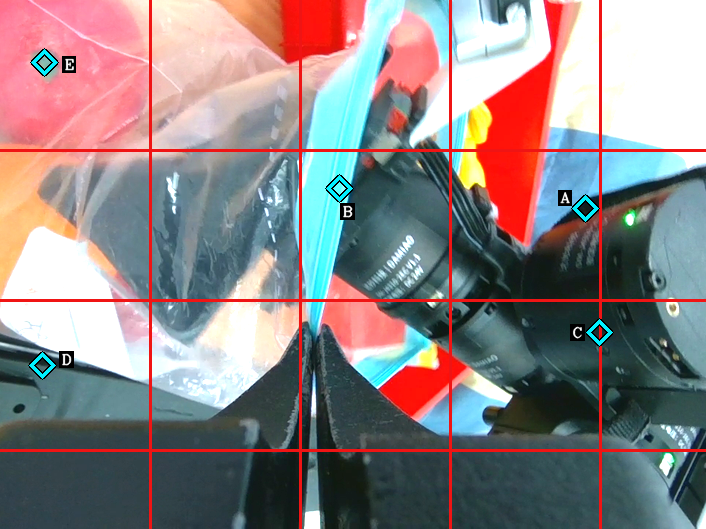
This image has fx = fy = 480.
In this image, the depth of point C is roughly 13.7 cm.
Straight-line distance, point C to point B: 8.3 cm.
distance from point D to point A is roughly 29.5 cm
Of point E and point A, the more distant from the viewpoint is point E.
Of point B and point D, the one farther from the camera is point D.
